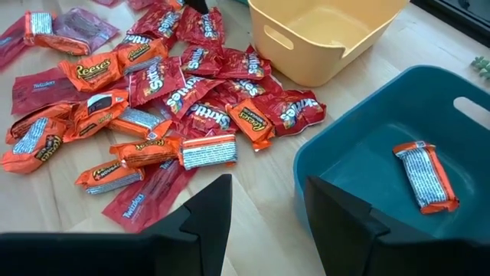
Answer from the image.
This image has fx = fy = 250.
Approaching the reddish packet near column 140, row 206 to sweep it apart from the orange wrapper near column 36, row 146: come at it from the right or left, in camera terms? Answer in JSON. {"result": "left"}
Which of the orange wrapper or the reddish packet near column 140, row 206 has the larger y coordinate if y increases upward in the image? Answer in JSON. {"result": "the orange wrapper"}
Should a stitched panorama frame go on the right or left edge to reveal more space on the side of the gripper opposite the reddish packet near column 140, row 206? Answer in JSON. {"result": "right"}
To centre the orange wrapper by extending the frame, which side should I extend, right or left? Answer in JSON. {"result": "left"}
